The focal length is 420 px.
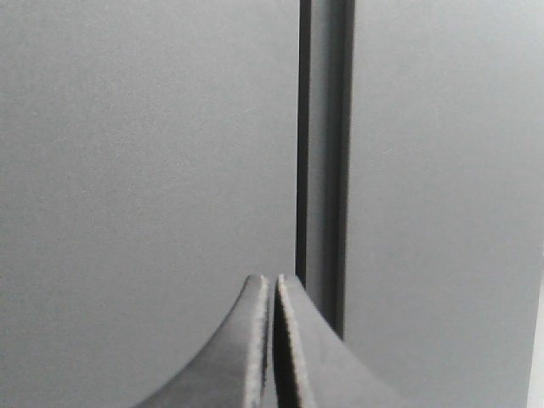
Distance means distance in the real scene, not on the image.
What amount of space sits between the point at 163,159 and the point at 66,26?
11.4 centimetres

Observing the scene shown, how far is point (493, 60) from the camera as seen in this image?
0.475 m

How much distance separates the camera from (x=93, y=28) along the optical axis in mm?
301

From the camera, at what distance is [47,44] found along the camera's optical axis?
0.291m

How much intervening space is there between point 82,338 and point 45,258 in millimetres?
73

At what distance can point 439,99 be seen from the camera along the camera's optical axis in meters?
0.453

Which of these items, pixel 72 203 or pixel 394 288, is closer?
pixel 72 203

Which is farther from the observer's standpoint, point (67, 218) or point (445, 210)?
point (445, 210)

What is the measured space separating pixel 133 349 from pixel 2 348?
95 mm

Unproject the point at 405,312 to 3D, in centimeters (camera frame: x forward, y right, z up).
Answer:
(49.7, 15.7, -14.8)

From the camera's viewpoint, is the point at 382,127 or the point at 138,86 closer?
the point at 138,86

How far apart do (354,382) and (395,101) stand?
398 millimetres

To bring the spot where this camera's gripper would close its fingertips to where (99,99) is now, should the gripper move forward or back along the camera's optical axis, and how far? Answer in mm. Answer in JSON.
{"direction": "forward", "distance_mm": 193}

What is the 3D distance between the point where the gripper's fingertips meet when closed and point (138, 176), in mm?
243

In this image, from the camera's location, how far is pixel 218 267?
1.240 ft

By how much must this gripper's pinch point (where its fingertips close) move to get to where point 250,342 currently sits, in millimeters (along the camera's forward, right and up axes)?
(-37, -4, 4)

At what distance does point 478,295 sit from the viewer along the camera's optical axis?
1.772 feet

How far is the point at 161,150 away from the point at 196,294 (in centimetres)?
13.1

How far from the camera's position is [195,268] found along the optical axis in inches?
14.47

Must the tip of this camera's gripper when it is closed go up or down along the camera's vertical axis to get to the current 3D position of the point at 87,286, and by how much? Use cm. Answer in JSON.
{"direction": "down", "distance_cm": 4.5}

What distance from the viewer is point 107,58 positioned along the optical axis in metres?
0.307

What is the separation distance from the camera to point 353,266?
1.525ft

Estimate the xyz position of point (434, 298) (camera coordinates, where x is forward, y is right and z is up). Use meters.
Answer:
(0.512, 0.197, -0.135)

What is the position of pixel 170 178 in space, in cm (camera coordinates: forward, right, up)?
(34.3, -8.4, 0.7)
